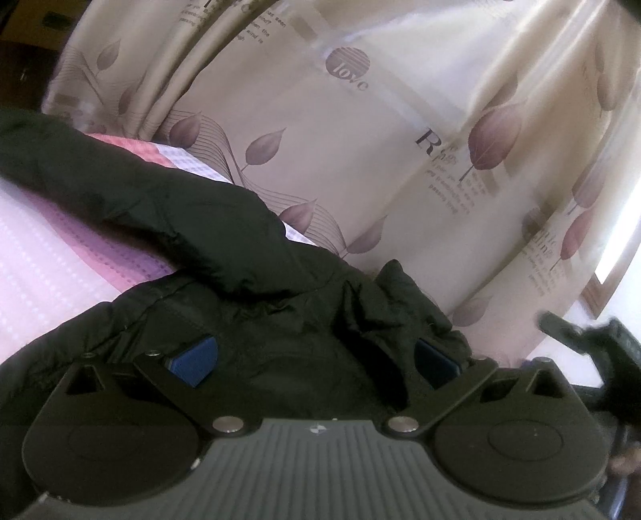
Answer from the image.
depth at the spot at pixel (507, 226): 48 centimeters
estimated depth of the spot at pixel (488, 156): 41 centimeters
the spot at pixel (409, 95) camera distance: 46 centimeters
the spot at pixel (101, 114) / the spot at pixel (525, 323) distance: 109 centimeters
